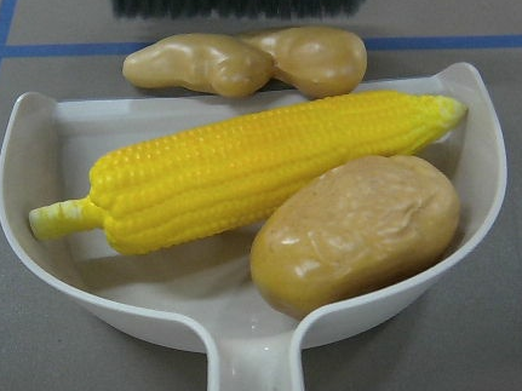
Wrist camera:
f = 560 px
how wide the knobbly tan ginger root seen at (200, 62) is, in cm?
3.1 cm
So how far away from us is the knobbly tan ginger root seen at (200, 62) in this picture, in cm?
29.3 cm
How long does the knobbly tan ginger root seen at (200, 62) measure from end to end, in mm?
82 mm
